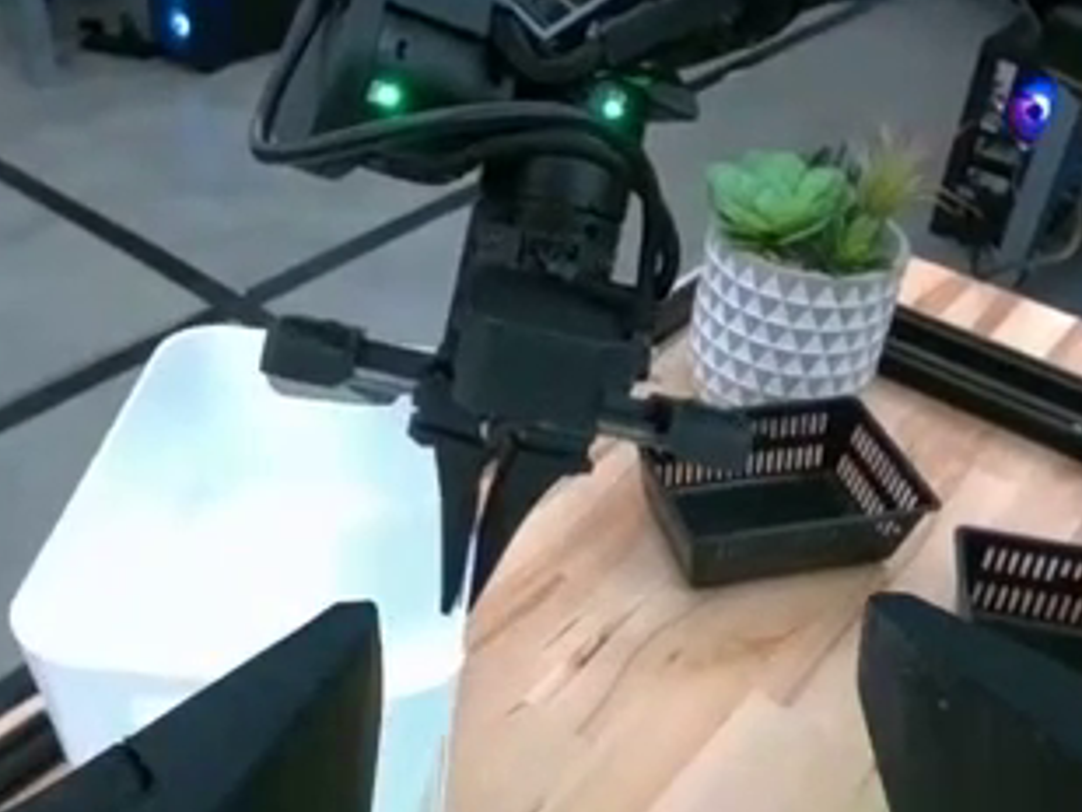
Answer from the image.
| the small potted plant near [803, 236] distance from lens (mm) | 720 |
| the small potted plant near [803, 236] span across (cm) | 12.5 |
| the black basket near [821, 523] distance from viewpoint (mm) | 646 |
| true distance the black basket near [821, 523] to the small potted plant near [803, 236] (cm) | 19.3 |
